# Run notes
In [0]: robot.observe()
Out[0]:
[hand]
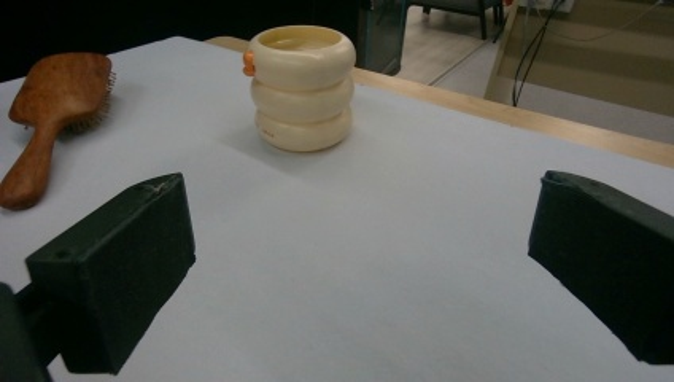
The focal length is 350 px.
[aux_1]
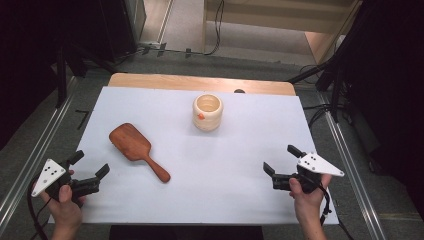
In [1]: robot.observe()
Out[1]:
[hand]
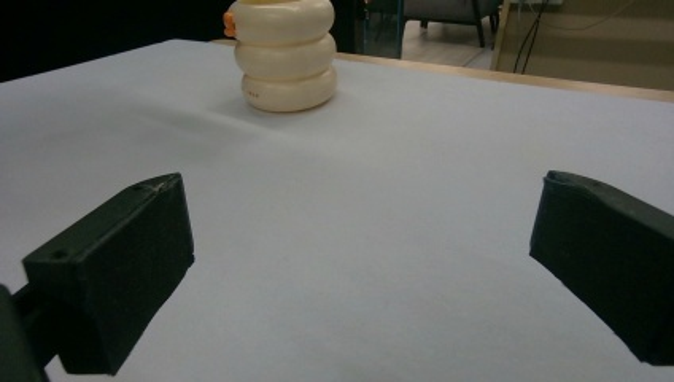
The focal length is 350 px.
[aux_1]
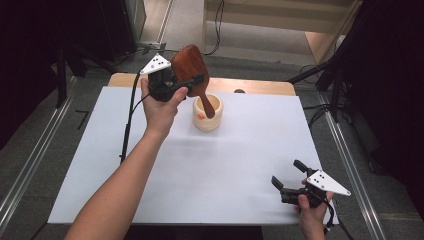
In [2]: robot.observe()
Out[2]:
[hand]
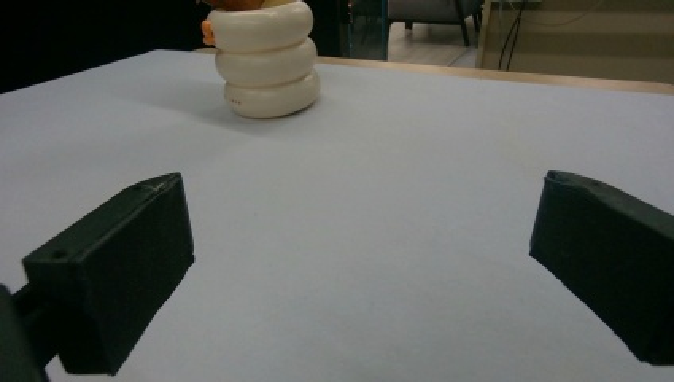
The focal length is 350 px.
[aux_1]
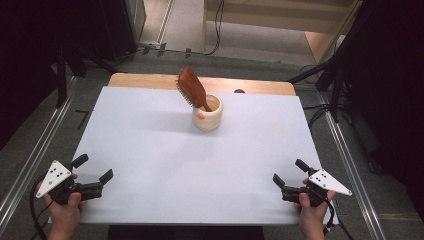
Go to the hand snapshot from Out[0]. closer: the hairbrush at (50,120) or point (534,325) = point (534,325)
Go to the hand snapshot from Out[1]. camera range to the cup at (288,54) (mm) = 318
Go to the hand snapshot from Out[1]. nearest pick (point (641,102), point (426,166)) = point (426,166)
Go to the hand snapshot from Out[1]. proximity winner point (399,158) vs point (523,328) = point (523,328)
